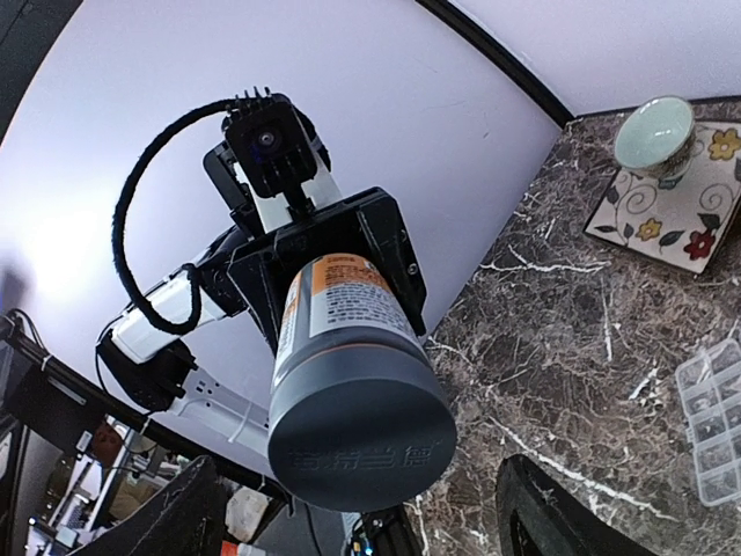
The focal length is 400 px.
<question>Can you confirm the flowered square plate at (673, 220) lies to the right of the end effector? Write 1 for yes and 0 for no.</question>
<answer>1</answer>
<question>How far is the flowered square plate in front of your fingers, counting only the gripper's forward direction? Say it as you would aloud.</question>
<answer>Twenty-eight centimetres.</answer>
